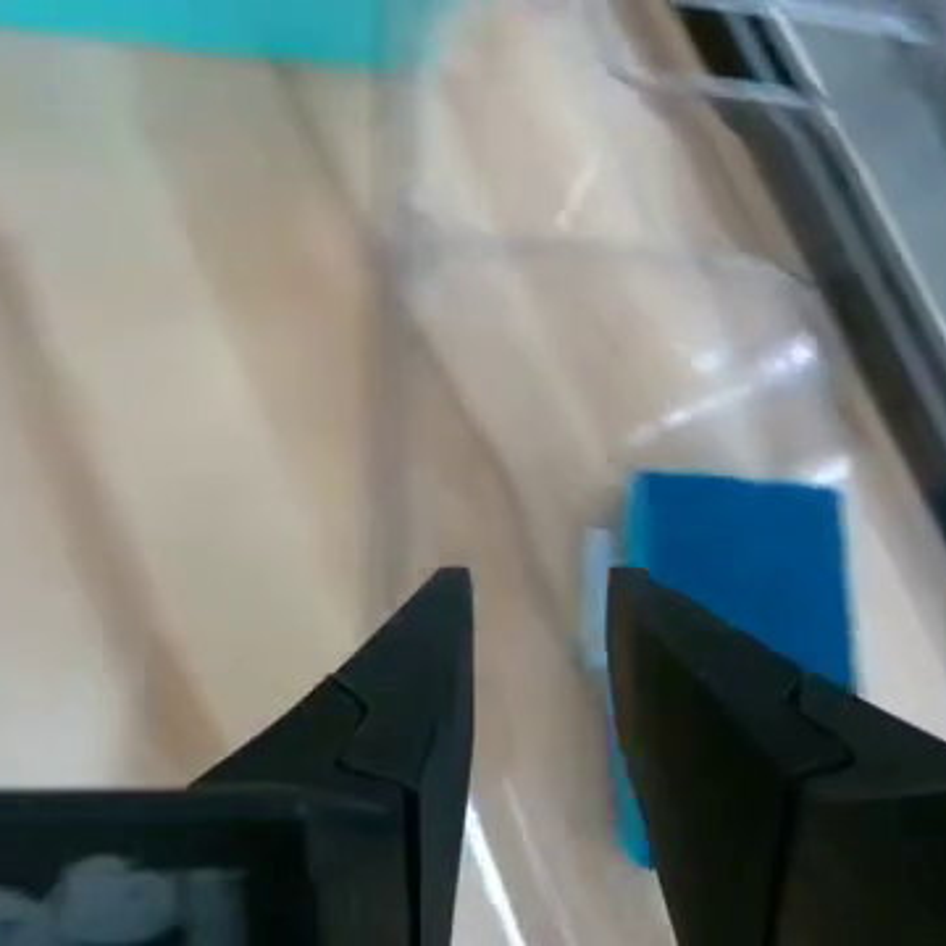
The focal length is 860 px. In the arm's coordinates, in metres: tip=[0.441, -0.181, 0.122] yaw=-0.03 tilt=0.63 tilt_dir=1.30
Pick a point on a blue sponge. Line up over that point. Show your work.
Blue sponge: at (734, 540)
Where the gripper would land: (433, 658)
Offset right in the picture ≈ 0.075 m
Offset up in the picture ≈ 0.029 m
Picture right, in the arm's axes = (cos(yaw), sin(yaw)) = (cos(-0.03), sin(-0.03)) = (1.000, -0.030)
Picture up, in the arm's axes = (-sin(yaw), cos(yaw)) = (0.030, 1.000)
Move = offset right × picture right + offset up × picture up = 0.075 × (1.000, -0.030) + 0.029 × (0.030, 1.000) = (0.076, 0.027) m
New position = tip + move = (0.441, -0.181) + (0.076, 0.027) = (0.517, -0.154) m
Distance to move = √(0.076² + 0.027²) = 0.081 m
Lined up to begin with (within 0.02 m)? 0.081 ≥ 0.02, so no
